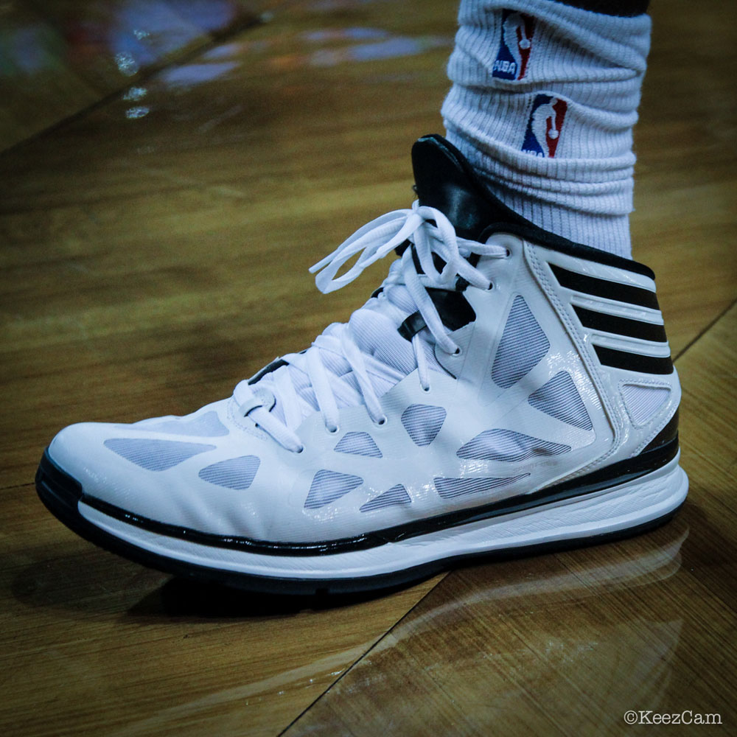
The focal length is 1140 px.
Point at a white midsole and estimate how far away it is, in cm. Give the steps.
Position in the image: (437, 545)
Opposite edges: (92, 522), (685, 496)
Apparent size = sqrt((685 - 92)**2 + (522 - 496)**2) = 594 px
True size ~ 29.7 cm
Depth = focal length * true size / apparent size = 1140 * 29.7 / 594 = 57.0 cm
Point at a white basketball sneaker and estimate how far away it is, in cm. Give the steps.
Position in the image: (408, 418)
Opposite edges: (77, 529), (660, 330)
Apparent size = sqrt((660 - 77)**2 + (529 - 330)**2) = 616 px
True size ~ 30.1 cm
Depth = focal length * true size / apparent size = 1140 * 30.1 / 616 = 55.7 cm
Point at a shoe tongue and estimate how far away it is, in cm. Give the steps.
Position in the image: (455, 188)
Opposite edges: (414, 144), (488, 225)
Apparent size = sqrt((488 - 414)**2 + (225 - 144)**2) = 110 px
True size ~ 5.3 cm
Depth = focal length * true size / apparent size = 1140 * 5.3 / 110 = 54.9 cm
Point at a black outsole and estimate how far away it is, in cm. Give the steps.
Position in the image: (71, 495)
Opposite edges: (44, 504), (659, 526)
Apparent size = sqrt((659 - 44)**2 + (526 - 504)**2) = 615 px
True size ~ 29.6 cm
Depth = focal length * true size / apparent size = 1140 * 29.6 / 615 = 54.9 cm
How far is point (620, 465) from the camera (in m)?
0.57
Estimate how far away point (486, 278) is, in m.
0.55
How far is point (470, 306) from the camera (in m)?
0.56
